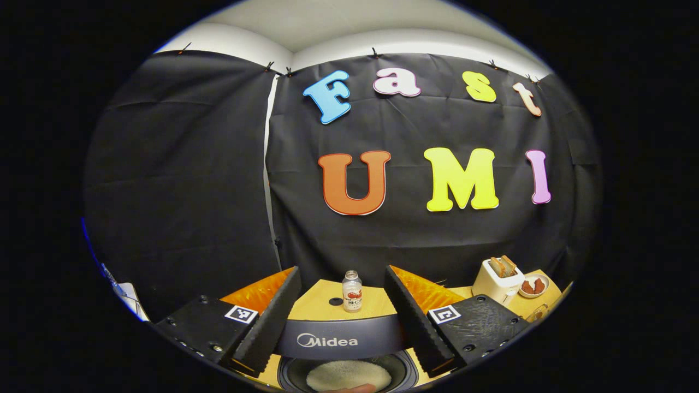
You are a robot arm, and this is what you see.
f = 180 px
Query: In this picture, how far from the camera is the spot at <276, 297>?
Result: roughly 9.0 cm
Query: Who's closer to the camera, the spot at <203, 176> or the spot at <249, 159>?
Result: the spot at <203, 176>
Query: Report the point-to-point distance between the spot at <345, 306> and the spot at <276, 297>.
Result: roughly 49.1 cm
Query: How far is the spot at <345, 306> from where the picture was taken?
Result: roughly 45.8 cm
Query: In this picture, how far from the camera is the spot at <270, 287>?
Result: roughly 10.3 cm
